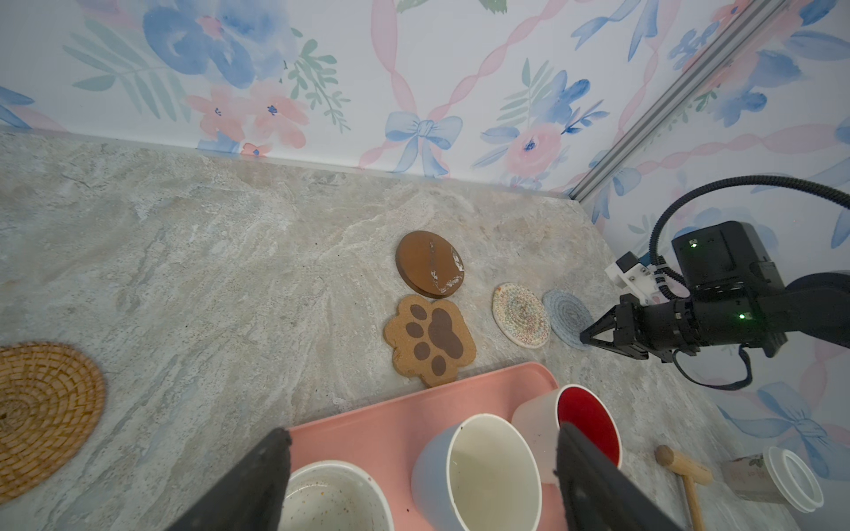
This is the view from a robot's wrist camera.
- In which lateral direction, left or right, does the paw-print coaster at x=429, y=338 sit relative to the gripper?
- Right
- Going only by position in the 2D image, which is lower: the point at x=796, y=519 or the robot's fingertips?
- The point at x=796, y=519
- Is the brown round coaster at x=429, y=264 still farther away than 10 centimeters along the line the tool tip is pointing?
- Yes
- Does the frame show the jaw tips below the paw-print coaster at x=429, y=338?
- Yes
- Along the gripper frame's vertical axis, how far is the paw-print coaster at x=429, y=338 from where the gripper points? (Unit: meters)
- 0.151 meters down
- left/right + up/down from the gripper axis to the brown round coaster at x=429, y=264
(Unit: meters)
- 0.015 meters right, 0.100 meters down
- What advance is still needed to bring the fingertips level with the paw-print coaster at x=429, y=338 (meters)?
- Approx. 0.234 meters
